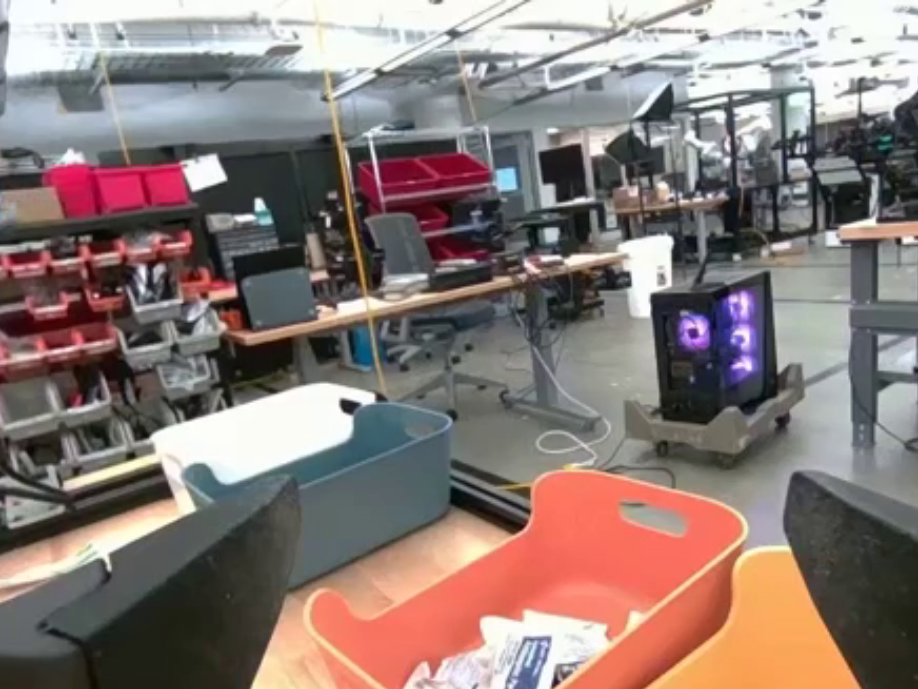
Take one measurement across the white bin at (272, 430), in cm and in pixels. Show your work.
Physical size ≈ 21.1 cm
Edges: (164, 474), (365, 391)
Size in pixels = √((365 - 164)² + (474 - 391)²) = 217 px
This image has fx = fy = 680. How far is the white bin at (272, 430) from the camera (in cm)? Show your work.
Depth = focal length × physical size / size in pixels = 680 × 21.1 / 217 = 66.1 cm
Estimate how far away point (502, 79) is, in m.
4.811
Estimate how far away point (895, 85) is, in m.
4.455
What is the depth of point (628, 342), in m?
4.203
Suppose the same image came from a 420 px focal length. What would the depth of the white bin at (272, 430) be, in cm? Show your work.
Depth = focal length × physical size / size in pixels = 420 × 21.1 / 217 = 40.8 cm
